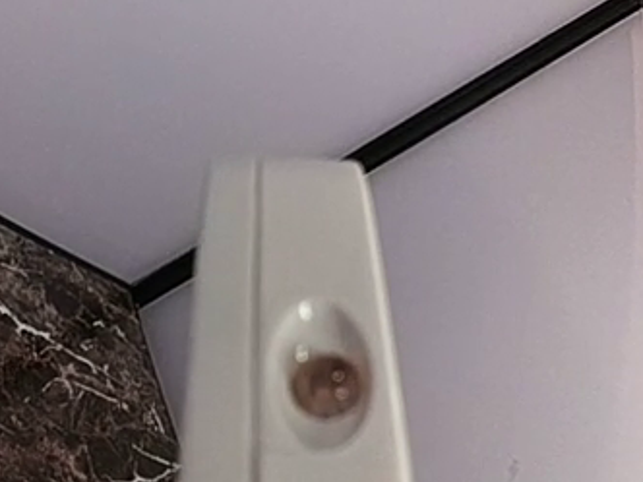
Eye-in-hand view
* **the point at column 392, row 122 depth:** 39.5 in
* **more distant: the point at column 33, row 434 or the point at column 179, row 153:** the point at column 179, row 153
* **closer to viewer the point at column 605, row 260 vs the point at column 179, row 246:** the point at column 605, row 260
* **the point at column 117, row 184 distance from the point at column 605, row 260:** 26.1 in
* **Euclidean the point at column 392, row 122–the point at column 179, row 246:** 15.1 in
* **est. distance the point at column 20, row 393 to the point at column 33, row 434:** 1.8 in
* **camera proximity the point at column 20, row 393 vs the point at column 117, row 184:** the point at column 20, row 393
